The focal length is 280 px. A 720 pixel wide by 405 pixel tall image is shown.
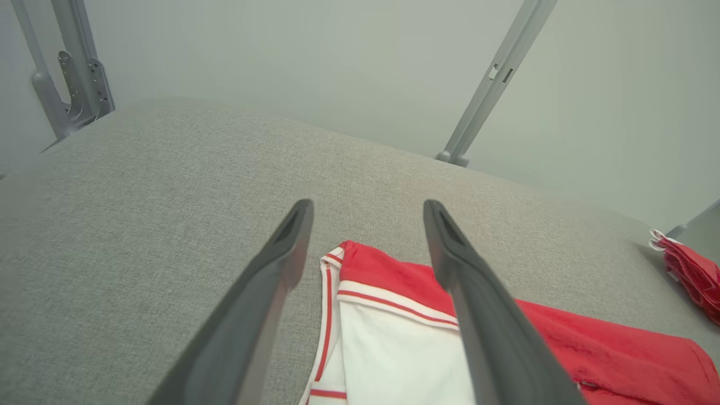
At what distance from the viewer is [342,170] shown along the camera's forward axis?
14.39 inches

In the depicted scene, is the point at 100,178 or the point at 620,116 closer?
the point at 100,178

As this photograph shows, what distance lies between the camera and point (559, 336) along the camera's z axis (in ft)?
0.836

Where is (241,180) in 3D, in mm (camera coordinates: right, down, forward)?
(-130, -17, 300)

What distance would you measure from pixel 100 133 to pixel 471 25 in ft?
2.007

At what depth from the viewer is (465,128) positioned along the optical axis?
0.659 metres

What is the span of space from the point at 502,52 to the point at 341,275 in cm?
56.3

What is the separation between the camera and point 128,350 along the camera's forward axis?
17.0 centimetres

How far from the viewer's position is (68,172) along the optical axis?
0.251 meters

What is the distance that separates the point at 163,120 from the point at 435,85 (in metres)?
0.510

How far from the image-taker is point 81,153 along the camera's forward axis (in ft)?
0.892

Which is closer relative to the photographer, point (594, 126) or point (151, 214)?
point (151, 214)

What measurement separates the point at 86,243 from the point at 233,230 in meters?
0.109

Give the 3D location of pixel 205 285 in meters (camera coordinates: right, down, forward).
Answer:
(-0.120, 0.069, 0.210)

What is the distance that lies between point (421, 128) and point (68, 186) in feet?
2.032

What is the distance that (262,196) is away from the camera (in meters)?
0.291

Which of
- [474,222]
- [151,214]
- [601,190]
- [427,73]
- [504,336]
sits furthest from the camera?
[601,190]

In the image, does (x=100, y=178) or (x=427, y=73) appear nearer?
(x=100, y=178)

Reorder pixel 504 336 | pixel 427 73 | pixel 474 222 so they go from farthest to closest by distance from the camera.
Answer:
pixel 427 73 → pixel 474 222 → pixel 504 336

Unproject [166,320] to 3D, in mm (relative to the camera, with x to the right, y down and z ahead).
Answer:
(-135, 87, 187)

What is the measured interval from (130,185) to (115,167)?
35mm

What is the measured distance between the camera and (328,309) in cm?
22.4

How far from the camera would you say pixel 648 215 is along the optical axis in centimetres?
83.2
